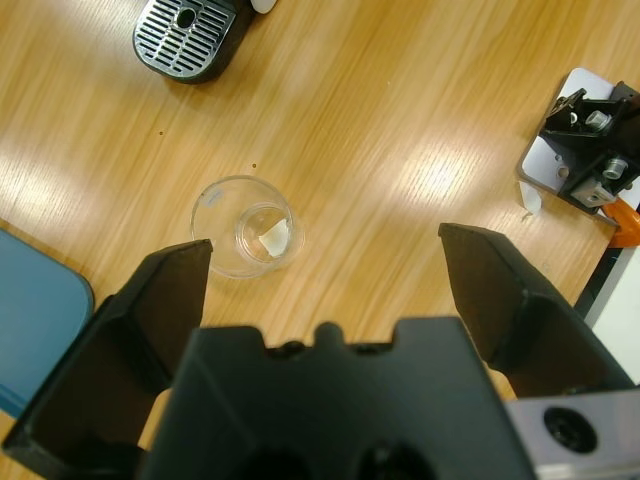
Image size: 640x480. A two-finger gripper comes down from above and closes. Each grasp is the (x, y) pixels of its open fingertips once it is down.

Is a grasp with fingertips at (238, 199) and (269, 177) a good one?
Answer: Yes

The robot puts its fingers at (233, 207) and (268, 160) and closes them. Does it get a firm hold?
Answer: Yes

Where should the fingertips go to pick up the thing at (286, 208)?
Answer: [[242, 174], [303, 230]]

